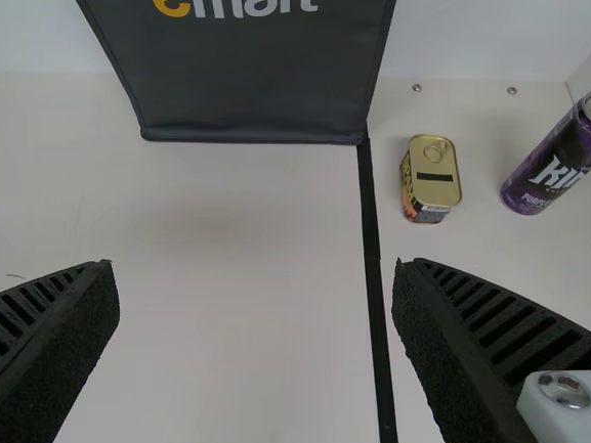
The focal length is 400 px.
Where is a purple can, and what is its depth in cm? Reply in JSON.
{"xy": [559, 159], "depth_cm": 41.2}
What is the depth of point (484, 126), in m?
0.566
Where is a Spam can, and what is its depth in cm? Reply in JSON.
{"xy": [430, 180], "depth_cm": 46.7}
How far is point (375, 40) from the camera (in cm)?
40.7
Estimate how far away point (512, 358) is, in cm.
7.4
